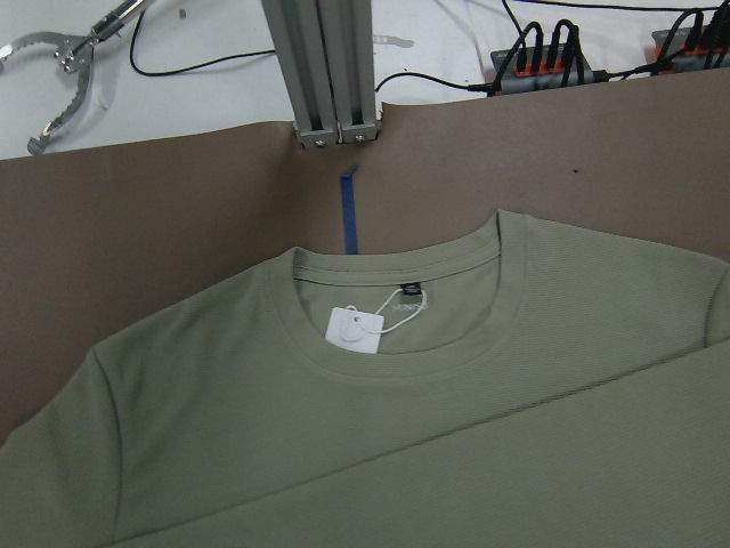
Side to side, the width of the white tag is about 40 mm.
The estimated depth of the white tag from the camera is 399 mm.
